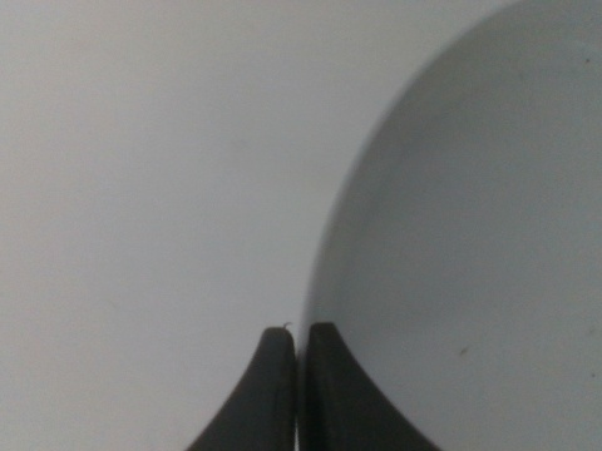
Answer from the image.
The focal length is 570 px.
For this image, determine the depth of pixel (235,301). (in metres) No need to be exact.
Roughly 0.28 m.
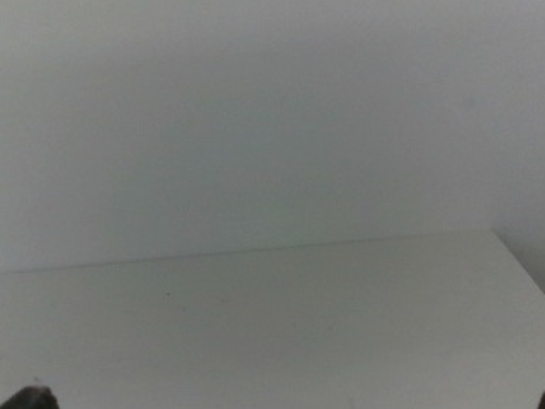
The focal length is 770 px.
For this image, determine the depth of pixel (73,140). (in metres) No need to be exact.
Roughly 0.61 m.
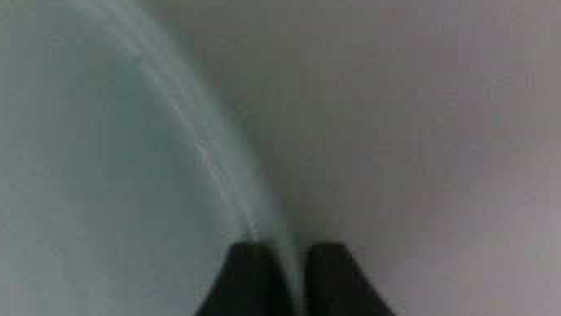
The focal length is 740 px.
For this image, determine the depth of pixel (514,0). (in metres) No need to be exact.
Roughly 0.11 m.
